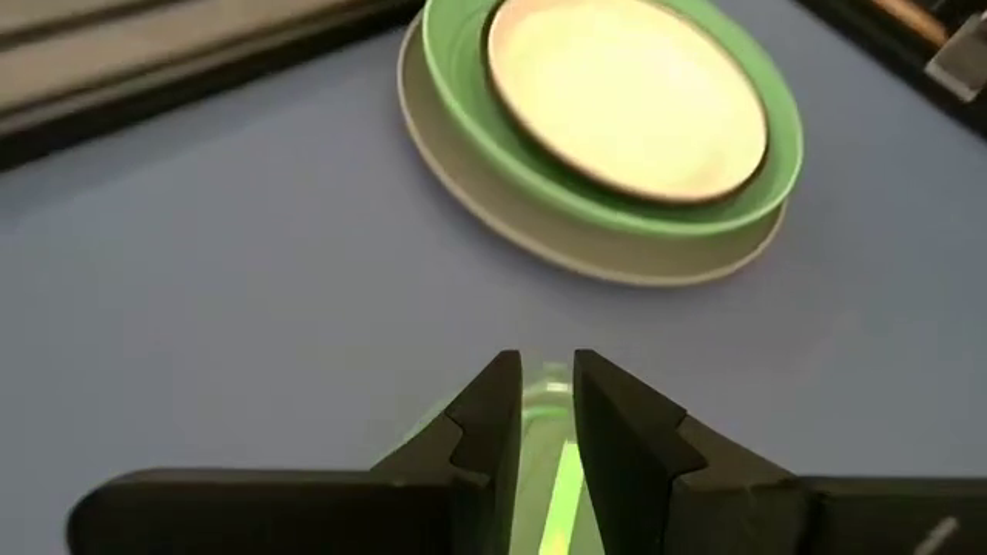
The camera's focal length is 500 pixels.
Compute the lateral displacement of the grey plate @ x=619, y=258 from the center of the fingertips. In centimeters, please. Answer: Estimate: 5.3 cm to the right.
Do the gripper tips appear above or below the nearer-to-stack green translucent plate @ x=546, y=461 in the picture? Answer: In the picture, the gripper tips are above the nearer-to-stack green translucent plate @ x=546, y=461.
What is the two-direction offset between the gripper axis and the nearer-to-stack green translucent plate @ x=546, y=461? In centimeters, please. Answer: You'd move 1.1 cm to the right and 9.1 cm down.
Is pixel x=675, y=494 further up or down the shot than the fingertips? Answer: In the shot, pixel x=675, y=494 appears further down.
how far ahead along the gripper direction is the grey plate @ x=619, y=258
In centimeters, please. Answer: About 15.6 cm, forward only.
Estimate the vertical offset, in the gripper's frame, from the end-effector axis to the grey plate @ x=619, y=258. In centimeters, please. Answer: For the arm to point straight at the grey plate @ x=619, y=258, its up/down shift in the gripper's frame is 2.3 cm down.
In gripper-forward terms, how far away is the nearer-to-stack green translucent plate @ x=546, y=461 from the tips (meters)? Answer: 0.080 m or so.
